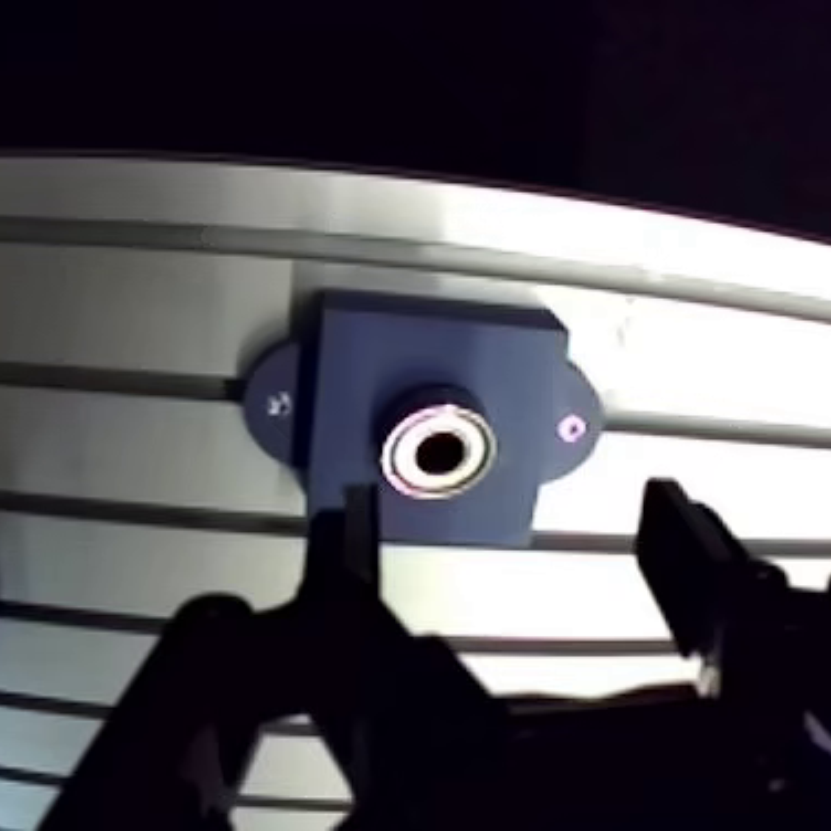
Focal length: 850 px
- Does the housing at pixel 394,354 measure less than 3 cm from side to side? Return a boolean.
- false
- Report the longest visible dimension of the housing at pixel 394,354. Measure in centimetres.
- At full length, the housing at pixel 394,354 measures close to 11.9 cm.
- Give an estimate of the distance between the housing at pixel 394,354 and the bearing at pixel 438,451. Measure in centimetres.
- The distance from the housing at pixel 394,354 to the bearing at pixel 438,451 is 3.4 cm.
